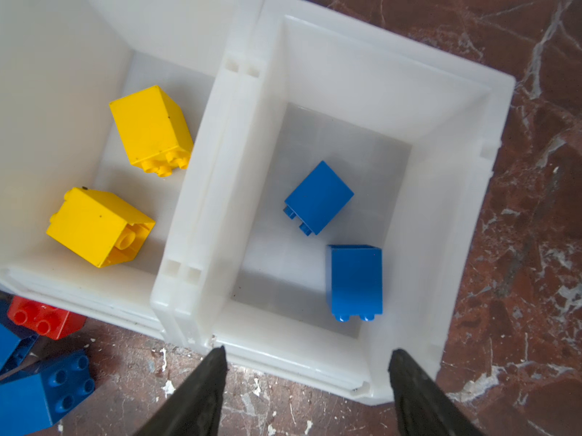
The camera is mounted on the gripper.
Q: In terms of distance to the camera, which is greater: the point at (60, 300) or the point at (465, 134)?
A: The more distant is the point at (60, 300).
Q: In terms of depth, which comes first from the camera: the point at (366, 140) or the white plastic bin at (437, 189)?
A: Should be the white plastic bin at (437, 189).
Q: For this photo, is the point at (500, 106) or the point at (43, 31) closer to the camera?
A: It looks like the point at (500, 106) is nearer.
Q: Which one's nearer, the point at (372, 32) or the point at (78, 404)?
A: Pretty sure it's the point at (372, 32).
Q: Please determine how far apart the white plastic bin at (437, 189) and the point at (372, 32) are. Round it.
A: It comes to 8 centimetres.
